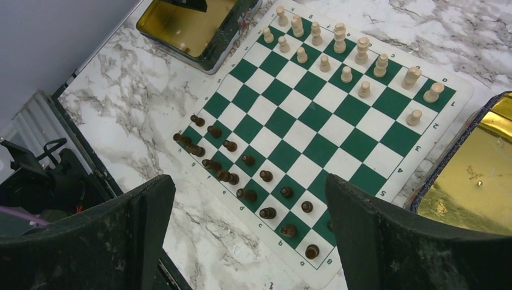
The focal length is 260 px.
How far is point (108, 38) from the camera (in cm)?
57.6
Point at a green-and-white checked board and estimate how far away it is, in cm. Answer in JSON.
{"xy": [313, 131], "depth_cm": 38.3}
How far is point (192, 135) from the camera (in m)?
0.445
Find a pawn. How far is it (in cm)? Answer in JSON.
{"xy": [347, 70], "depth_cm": 36.4}
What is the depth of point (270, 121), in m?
0.407
